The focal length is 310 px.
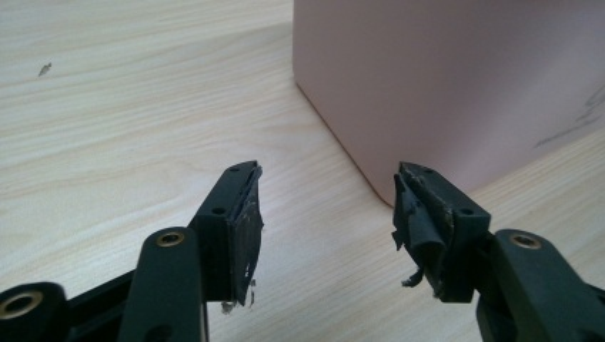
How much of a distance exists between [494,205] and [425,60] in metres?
0.123

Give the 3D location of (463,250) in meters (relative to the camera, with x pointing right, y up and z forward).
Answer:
(0.038, -0.019, 0.073)

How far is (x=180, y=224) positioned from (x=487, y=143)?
14.8 centimetres

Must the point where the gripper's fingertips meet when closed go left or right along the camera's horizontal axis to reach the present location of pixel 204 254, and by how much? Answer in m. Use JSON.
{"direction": "left", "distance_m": 0.033}

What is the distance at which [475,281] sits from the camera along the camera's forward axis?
7.4 cm

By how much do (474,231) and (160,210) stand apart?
14.9cm

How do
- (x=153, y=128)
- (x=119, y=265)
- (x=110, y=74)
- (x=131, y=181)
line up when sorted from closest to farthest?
(x=119, y=265) → (x=131, y=181) → (x=153, y=128) → (x=110, y=74)

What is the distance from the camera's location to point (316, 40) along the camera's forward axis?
0.607ft

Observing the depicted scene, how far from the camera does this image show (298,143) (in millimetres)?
200

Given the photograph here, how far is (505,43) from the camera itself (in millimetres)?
95

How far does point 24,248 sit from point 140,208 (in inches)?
2.08

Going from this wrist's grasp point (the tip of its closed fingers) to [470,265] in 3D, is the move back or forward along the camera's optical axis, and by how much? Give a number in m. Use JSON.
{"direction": "back", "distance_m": 0.039}

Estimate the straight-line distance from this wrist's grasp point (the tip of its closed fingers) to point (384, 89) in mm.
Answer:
54

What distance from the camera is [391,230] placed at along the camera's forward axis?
16.6 cm

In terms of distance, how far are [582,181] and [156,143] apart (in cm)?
27.1

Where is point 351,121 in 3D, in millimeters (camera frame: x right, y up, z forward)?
(28, 28, 178)

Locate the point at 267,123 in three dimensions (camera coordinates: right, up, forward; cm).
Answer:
(-2.4, 3.2, 20.9)

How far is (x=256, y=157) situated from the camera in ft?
0.626

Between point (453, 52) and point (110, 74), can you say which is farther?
point (110, 74)

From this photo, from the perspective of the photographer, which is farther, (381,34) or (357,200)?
(357,200)

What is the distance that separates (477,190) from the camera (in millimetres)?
185

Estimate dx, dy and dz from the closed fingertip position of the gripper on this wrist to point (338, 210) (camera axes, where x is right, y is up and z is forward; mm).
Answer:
(11, -14, 59)

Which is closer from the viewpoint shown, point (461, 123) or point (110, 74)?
point (461, 123)

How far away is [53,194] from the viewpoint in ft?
0.548

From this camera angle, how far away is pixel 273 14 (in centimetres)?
29.8

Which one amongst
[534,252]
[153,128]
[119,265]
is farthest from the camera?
[153,128]

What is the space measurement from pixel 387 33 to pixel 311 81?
0.097 m
